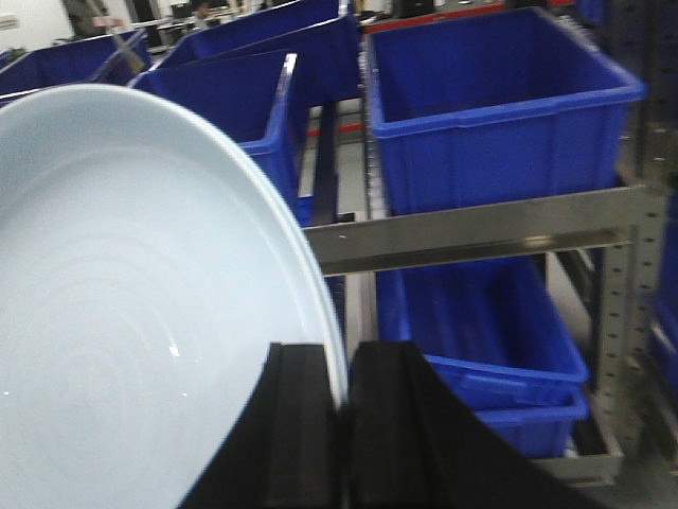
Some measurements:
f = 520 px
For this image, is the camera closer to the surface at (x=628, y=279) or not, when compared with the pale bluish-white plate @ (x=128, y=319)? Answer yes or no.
no
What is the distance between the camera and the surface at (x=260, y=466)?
Somewhere near 3.1in.
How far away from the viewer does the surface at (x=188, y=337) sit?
About 6.2in.
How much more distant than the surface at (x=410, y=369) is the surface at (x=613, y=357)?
The surface at (x=613, y=357) is farther by 33.8in.
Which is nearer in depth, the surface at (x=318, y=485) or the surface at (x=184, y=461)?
It looks like the surface at (x=318, y=485) is nearer.
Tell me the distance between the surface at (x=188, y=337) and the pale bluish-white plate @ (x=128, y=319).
About 0.8in.
